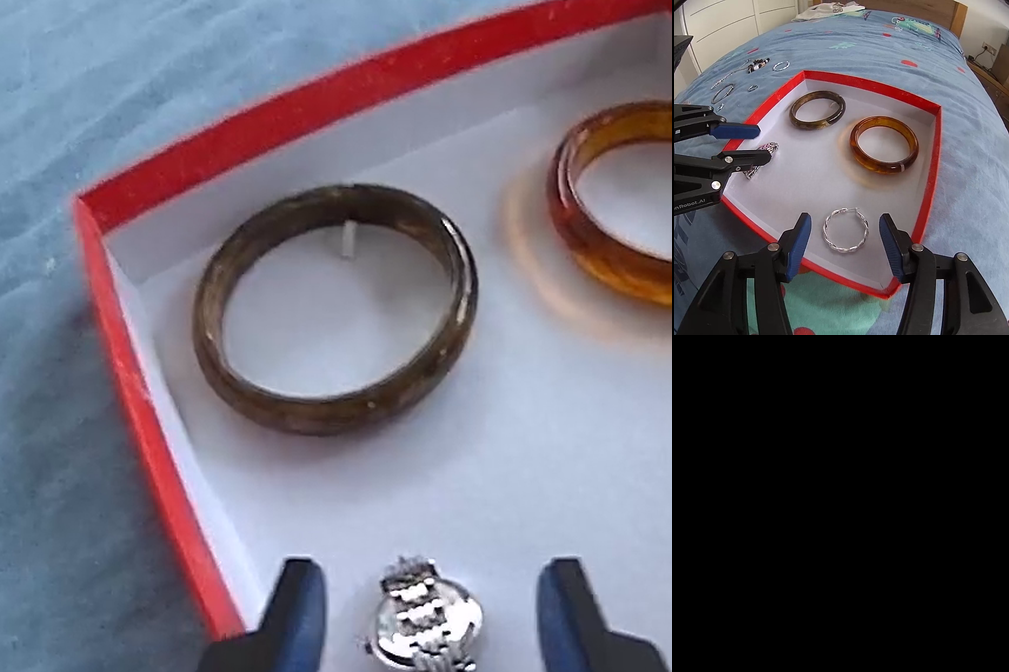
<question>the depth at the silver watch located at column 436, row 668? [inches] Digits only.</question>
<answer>5.0</answer>
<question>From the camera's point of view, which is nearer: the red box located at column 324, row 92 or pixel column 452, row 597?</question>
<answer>pixel column 452, row 597</answer>
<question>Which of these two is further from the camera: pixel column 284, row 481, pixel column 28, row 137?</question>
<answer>pixel column 28, row 137</answer>
